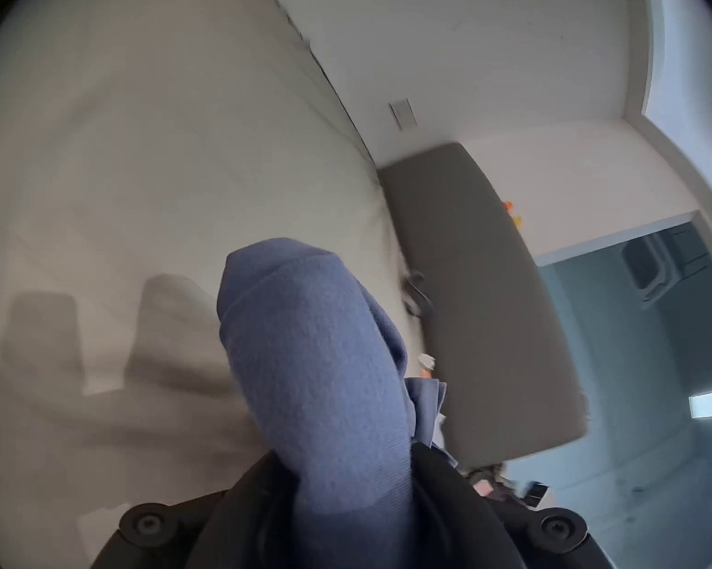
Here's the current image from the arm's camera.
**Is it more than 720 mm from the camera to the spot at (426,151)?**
yes

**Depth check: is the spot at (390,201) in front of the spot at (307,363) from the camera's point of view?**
no

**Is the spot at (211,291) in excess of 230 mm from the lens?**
no

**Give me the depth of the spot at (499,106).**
The spot at (499,106) sits about 1080 mm away.

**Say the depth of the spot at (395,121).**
It's about 1195 mm away.

